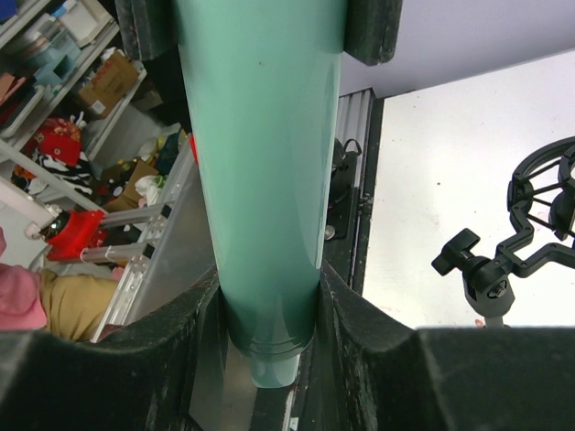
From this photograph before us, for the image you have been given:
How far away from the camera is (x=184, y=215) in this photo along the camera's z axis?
0.887 metres

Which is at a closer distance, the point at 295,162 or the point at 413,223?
the point at 295,162

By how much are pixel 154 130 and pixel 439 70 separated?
237.9cm

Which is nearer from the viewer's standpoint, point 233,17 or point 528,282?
point 233,17

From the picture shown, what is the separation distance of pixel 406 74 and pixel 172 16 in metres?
0.792

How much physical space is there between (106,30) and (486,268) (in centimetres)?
242.8

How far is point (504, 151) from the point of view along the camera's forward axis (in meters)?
0.560

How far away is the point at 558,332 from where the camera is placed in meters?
0.034

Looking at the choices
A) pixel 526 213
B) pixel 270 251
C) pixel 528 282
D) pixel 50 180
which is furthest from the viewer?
pixel 50 180

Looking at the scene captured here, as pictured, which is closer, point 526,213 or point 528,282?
point 526,213

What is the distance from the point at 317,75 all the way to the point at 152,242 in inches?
34.95

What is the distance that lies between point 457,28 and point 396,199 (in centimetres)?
35.0

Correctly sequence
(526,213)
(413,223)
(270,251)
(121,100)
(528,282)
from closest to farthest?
(270,251)
(526,213)
(528,282)
(413,223)
(121,100)

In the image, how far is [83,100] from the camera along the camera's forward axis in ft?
6.447

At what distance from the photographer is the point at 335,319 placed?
0.084m

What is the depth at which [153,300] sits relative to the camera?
77.2 cm

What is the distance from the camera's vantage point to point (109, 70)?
2074mm

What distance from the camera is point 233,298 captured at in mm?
109

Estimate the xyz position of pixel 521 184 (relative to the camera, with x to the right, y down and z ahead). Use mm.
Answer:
(133, -18, 202)

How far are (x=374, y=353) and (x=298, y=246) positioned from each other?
5.3 cm

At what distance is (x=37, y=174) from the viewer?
1659mm

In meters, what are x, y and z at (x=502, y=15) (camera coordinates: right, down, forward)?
(0.379, -0.354, 0.629)

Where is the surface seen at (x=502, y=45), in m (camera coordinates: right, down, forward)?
(0.404, -0.320, 0.669)
